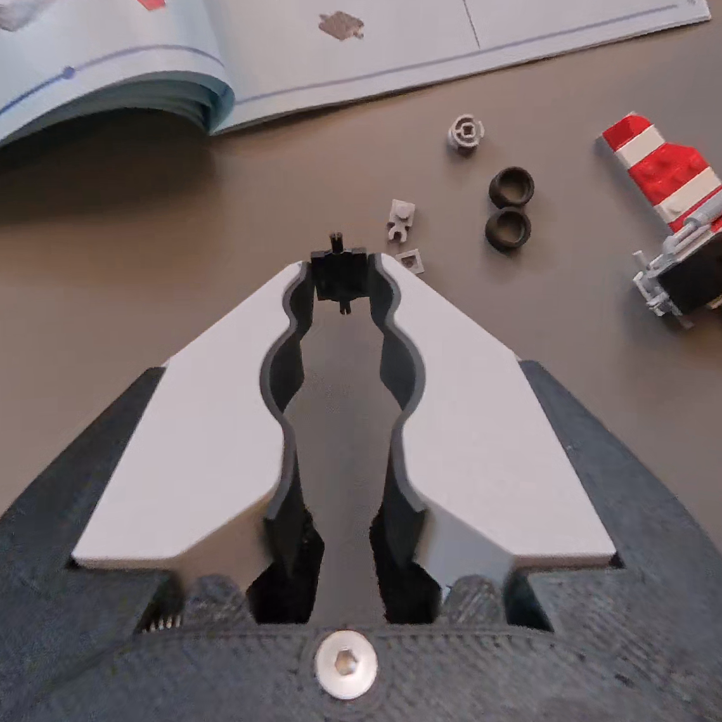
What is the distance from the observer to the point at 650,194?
7.09 inches

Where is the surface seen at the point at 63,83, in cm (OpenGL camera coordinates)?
(-7.4, 6.9, -11.8)

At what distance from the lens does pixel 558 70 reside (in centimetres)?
18.2

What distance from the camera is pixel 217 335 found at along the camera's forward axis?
102mm

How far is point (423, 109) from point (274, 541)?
156 mm

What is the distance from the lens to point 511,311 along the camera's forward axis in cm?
18.0

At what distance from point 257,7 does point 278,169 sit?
55mm

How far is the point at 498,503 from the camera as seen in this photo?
73mm

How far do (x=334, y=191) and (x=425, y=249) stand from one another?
3.7 centimetres

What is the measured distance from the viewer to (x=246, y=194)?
0.543ft

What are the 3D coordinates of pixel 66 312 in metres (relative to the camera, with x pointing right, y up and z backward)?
(-0.093, 0.016, -0.157)

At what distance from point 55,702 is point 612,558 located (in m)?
0.06

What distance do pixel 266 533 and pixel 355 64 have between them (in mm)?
159

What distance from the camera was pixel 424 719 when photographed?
0.163ft

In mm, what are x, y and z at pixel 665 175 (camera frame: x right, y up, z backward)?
(108, 67, -180)

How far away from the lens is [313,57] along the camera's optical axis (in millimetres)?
166

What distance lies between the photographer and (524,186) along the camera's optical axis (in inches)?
7.02
